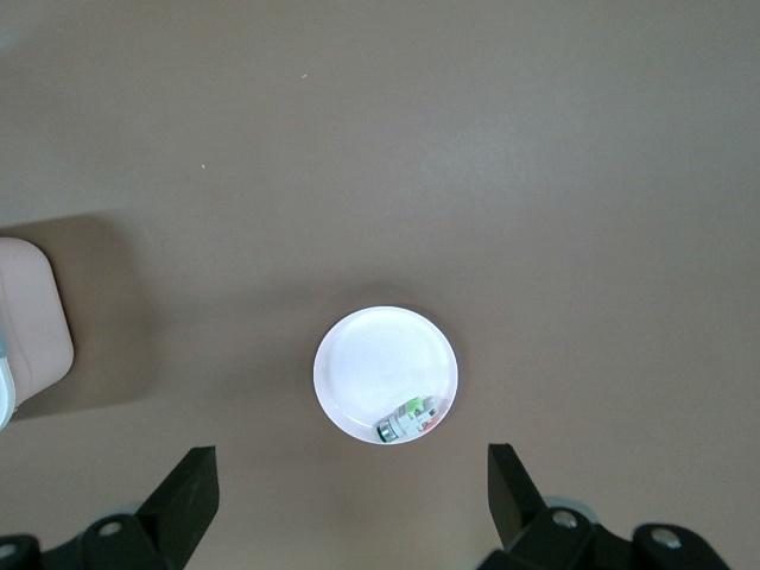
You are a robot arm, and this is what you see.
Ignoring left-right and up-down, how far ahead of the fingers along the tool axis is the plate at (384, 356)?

That'd be 42.7 cm.

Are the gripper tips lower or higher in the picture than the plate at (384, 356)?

The gripper tips are lower in the picture.

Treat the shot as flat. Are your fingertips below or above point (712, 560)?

In the shot, the fingertips are above point (712, 560).

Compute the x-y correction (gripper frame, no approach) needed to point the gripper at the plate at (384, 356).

Move the gripper 1.7 cm to the right and 8.1 cm down.

